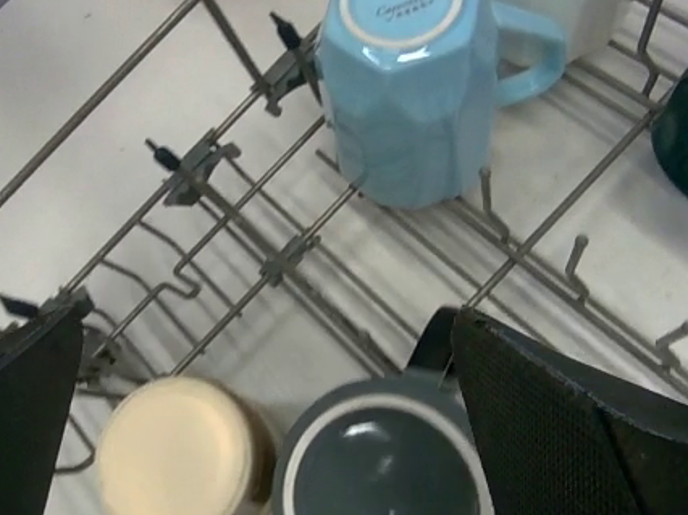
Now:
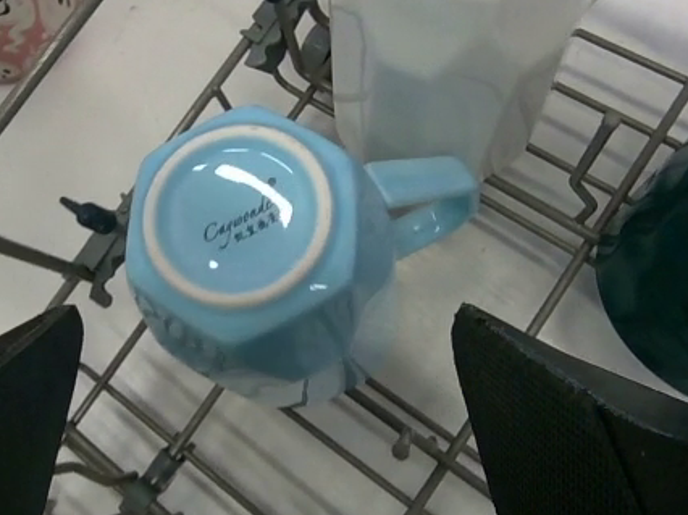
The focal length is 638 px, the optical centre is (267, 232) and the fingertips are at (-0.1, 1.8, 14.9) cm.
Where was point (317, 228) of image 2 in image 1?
[451, 9]
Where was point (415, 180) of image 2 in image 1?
[521, 18]
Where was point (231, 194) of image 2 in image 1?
out of view
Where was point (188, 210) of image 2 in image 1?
out of view
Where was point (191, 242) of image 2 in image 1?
[368, 15]
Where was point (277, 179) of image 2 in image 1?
out of view
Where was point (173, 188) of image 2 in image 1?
out of view
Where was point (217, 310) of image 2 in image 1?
[379, 49]
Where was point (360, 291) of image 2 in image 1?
[472, 73]
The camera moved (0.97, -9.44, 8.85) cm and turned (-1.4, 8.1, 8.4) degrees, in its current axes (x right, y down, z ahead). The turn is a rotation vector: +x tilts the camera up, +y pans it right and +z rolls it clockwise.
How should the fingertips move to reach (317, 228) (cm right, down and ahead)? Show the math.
Match in image 1: (451, 9)
Lens distortion: small
Corrected for the turn = (451, 9) rotated by (1.4, -8.1, -8.4) degrees = (323, -20)
Parallax in y = -20 - 228 = -248 px
Pixels from centre = -20 - 232 = -252 px
Depth = (focal length · move down - pixels from centre · move ahead) / parallax = (638 · (-9.44) - (-252) · 8.85) / (-248) = (-6022.72 - (-2230.2)) / (-248) = -3792.52 / (-248) = 15.3 cm
Right of the camera = (x - centre x) · depth / focal length = (317 - 267) · 15.3 / 638 = 1.2 cm
Down from the camera = (y - centre y) · depth / focal length = (228 - 232) · 15.3 / 638 = -0.1 cm
From the fingertips = (right, down, depth) - fingertips = (1.2, -0.1, 15.3) - (-0.1, 1.8, 14.9) = (1.3, -1.9, 0.4) cm
Between the fingers? no
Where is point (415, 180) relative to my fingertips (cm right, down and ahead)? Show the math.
Match in image 1: (521, 18)
Lens distortion: small
Corrected for the turn = (521, 18) rotated by (1.4, -8.1, -8.4) degrees = (390, -18)
Parallax in y = -18 - 180 = -198 px
Pixels from centre = -18 - 232 = -250 px
Depth = (focal length · move down - pixels from centre · move ahead) / parallax = (638 · (-9.44) - (-250) · 8.85) / (-198) = (-6022.72 - (-2212.5)) / (-198) = -3810.22 / (-198) = 19.2 cm
Right of the camera = (x - centre x) · depth / focal length = (415 - 267) · 19.2 / 638 = 4.5 cm
Down from the camera = (y - centre y) · depth / focal length = (180 - 232) · 19.2 / 638 = -1.6 cm
From the fingertips = (right, down, depth) - fingertips = (4.5, -1.6, 19.2) - (-0.1, 1.8, 14.9) = (4.6, -3.4, 4.3) cm
Between the fingers? no
